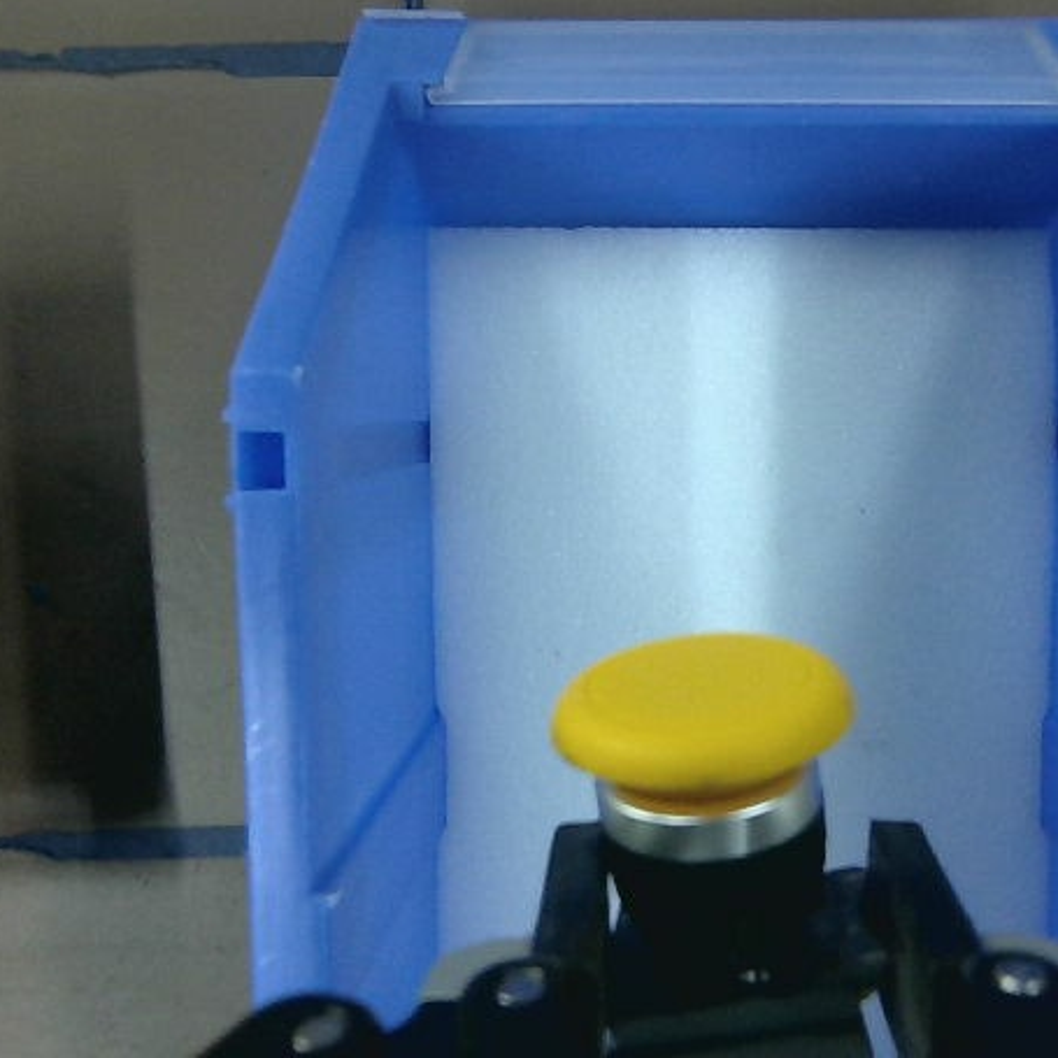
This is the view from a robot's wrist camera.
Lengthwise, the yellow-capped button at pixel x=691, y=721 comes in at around 1.7 in.
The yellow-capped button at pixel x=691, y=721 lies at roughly 5.6 in from the camera.
